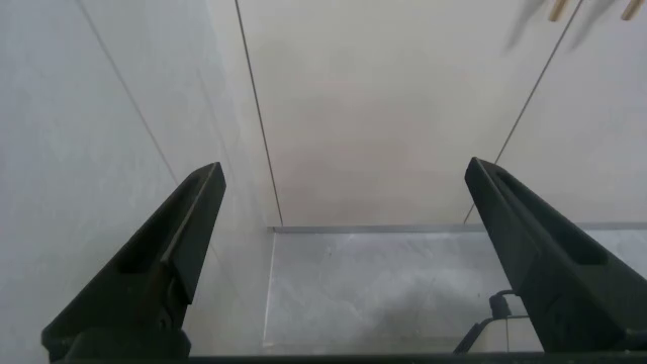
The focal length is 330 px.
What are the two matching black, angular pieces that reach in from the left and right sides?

The gripper's fingers

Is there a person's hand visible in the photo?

No, there isn't.

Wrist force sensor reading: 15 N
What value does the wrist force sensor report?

15 N

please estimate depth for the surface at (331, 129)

496 mm

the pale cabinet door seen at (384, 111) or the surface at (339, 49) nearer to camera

the surface at (339, 49)

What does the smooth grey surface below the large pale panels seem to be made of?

It seems to be made of stone or stone-look tile.

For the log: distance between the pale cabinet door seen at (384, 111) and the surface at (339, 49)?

121 mm

